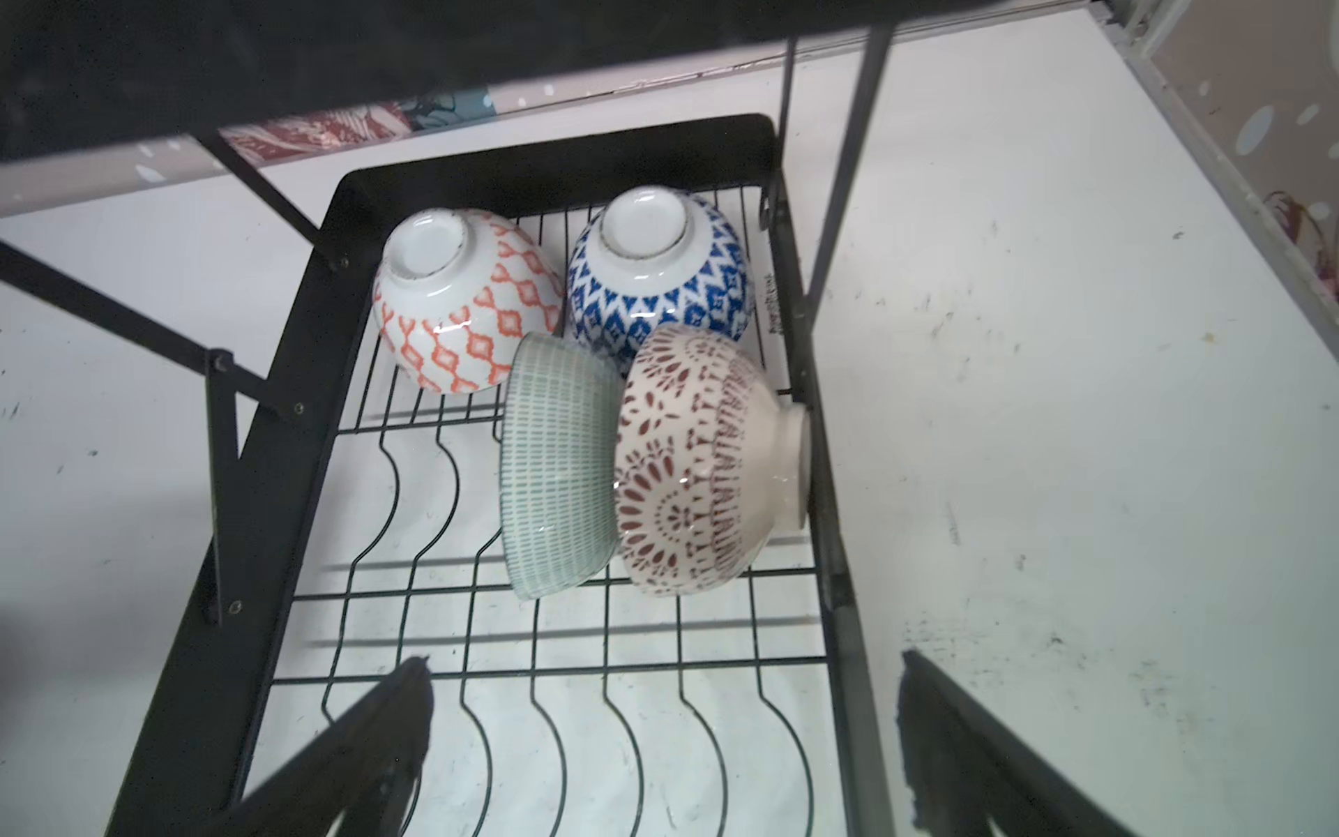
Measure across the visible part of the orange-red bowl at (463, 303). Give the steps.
Physical size ≈ 9.9 cm
Edges: (395, 355), (524, 233)
Size in the image = √((524 - 395)² + (355 - 233)²) = 178 px
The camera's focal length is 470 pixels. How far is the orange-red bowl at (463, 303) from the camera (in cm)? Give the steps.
Depth = focal length · physical size / size in the image = 470 · 9.9 / 178 = 26.1 cm
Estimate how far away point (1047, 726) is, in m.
0.21
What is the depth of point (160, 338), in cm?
19.3
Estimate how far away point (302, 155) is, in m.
0.47
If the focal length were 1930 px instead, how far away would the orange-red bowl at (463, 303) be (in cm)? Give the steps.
Depth = focal length · physical size / size in the image = 1930 · 9.9 / 178 = 107.3 cm
